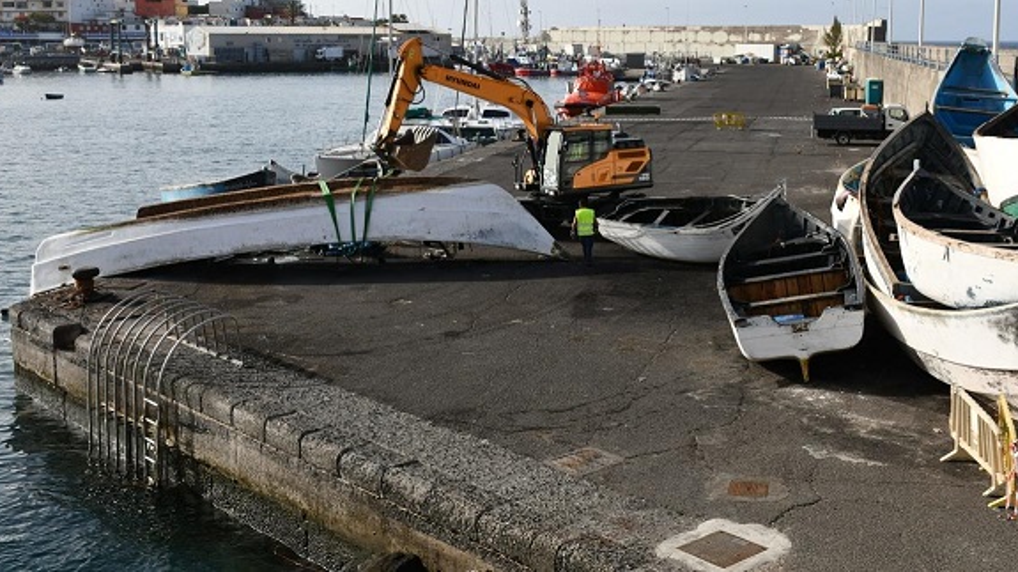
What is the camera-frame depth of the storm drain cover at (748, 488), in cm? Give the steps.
Opposite edges: (728, 486), (769, 490)
True span across the line of sight ≈ 39.1 cm
Span in pixels = √((769 - 728)² + (490 - 486)²) = 41 px
Focal length ≈ 1100 px
Distance from the camera = focal length × true span / span in pixels = 1100 × 39.1 / 41 = 1049.0 cm
